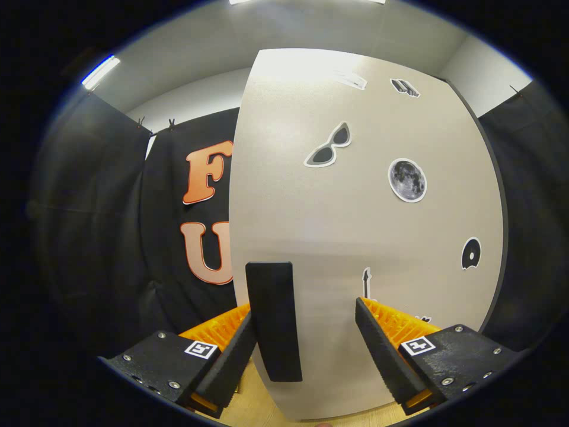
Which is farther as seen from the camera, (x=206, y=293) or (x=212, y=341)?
(x=206, y=293)

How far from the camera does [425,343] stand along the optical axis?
5.2 centimetres

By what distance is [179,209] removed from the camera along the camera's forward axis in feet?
2.699

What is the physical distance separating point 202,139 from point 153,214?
0.494 meters

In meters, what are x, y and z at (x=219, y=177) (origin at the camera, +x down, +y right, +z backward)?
(-0.178, -0.287, -0.801)

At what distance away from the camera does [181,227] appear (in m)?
0.809

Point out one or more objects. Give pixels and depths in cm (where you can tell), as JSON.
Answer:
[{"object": "pale grey wall", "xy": [192, 101], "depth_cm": 101.0}, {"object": "floor", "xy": [257, 409]}]

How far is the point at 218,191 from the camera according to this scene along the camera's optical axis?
79.2cm

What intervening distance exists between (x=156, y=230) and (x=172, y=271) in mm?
242

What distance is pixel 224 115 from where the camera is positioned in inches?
34.29

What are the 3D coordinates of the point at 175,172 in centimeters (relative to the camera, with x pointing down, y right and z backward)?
(-23.7, -55.6, -85.7)

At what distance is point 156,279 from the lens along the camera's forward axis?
74.3 centimetres

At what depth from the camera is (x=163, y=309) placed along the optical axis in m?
0.707

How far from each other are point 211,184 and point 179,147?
37.3 cm

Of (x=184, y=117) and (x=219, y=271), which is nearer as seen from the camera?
(x=219, y=271)

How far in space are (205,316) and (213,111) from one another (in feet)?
4.077

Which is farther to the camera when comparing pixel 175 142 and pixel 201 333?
pixel 175 142

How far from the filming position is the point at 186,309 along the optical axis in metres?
0.762
